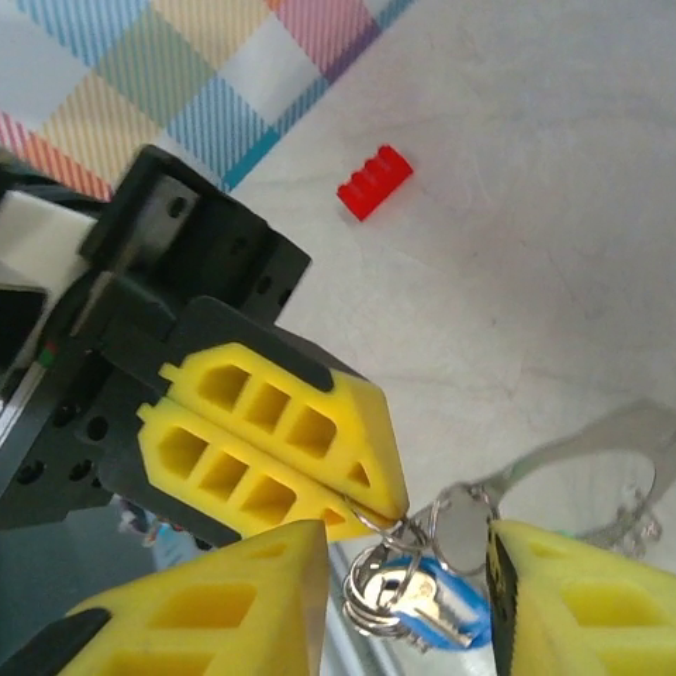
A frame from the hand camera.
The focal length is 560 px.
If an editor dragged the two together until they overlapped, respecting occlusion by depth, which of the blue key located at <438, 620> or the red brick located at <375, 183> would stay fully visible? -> The blue key
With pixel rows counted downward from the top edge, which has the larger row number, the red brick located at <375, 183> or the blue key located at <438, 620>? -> The blue key
